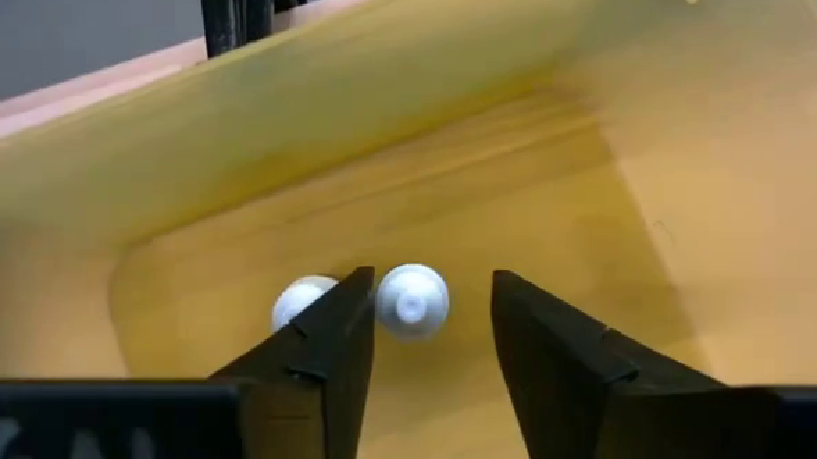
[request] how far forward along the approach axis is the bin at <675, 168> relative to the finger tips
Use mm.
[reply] Still 40 millimetres.
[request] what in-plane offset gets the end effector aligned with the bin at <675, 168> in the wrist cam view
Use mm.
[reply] Correction is 76 millimetres to the right and 21 millimetres up.
